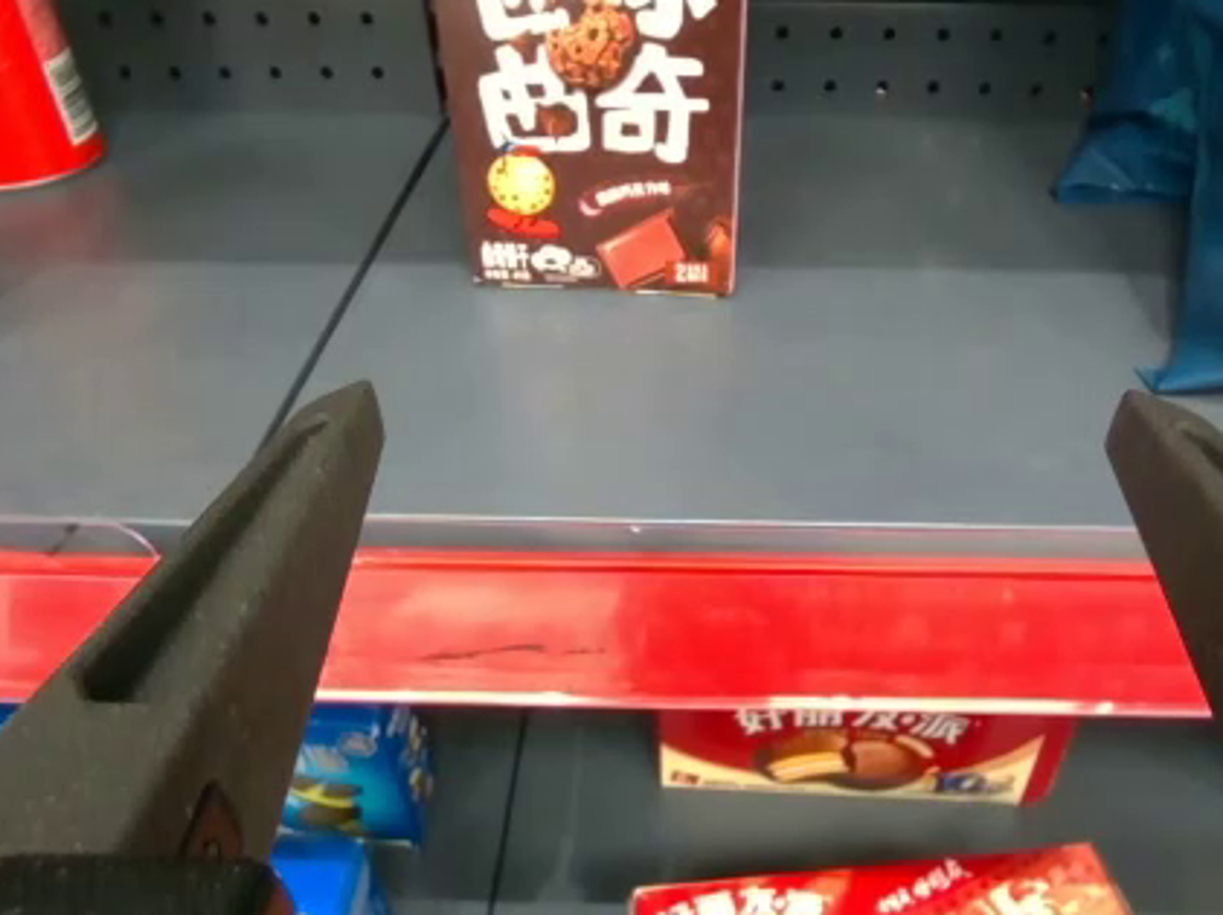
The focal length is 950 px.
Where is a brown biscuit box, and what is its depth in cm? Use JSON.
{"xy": [588, 10], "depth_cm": 28.0}
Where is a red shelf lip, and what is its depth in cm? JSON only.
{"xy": [477, 625], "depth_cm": 23.6}
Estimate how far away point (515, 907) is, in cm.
58.0
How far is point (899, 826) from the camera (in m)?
0.62
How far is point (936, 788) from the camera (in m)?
0.62
